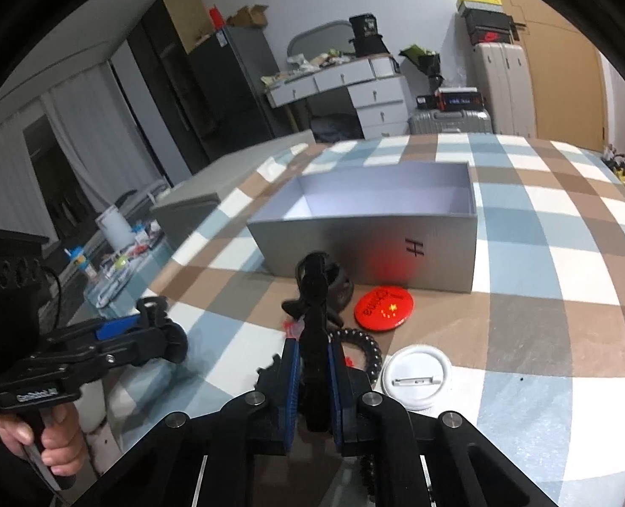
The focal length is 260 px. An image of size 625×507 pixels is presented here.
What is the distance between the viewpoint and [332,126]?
1855 millimetres

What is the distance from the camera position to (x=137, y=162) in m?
2.621

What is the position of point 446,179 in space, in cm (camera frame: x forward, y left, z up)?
(20.6, -11.9, 6.9)

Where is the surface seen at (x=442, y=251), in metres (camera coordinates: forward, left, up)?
(0.151, -0.082, 0.003)

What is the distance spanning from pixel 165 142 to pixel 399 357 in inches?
125.30

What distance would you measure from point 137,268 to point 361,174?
0.792 m

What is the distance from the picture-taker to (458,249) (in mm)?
144

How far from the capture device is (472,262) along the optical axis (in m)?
0.145

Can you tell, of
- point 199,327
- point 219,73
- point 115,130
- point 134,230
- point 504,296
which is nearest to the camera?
point 504,296

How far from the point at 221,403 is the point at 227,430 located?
122 millimetres

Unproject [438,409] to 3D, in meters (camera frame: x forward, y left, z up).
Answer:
(0.110, -0.069, -0.082)

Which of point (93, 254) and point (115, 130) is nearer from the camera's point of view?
point (93, 254)

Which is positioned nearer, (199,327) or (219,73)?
(199,327)

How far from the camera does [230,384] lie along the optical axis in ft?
0.555

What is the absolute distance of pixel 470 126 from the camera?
1059 millimetres

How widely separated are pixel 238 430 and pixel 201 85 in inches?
97.42

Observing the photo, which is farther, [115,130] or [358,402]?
[115,130]

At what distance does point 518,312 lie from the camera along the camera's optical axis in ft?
0.434

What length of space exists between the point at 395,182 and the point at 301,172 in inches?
12.24

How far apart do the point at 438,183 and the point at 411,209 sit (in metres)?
0.040

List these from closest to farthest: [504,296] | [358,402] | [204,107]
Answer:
[358,402], [504,296], [204,107]

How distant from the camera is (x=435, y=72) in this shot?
1319 mm

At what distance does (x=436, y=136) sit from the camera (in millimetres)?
467
